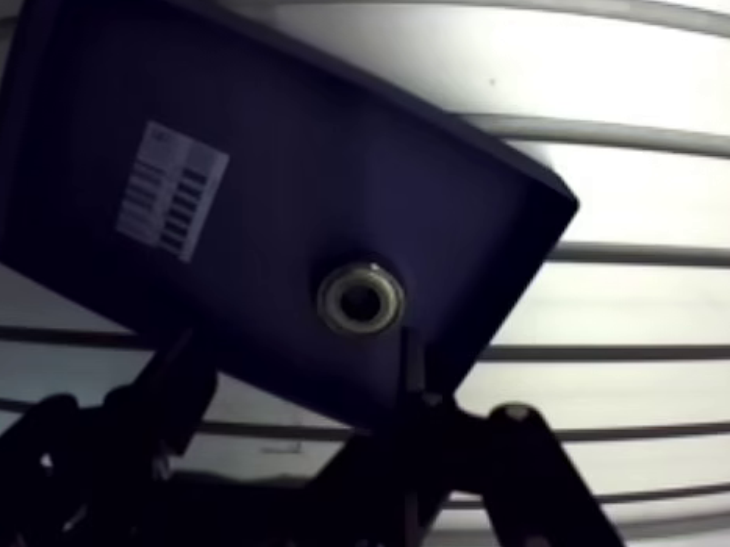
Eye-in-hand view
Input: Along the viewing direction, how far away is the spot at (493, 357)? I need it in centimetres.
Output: 26.3 cm
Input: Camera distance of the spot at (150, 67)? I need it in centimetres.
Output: 20.7 cm
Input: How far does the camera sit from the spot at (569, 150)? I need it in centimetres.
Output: 21.6 cm
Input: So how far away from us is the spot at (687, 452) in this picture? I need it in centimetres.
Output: 28.0 cm
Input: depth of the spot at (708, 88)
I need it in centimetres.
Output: 19.8 cm
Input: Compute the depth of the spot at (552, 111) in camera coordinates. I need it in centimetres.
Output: 20.9 cm
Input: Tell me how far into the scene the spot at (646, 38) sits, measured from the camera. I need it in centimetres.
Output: 19.3 cm
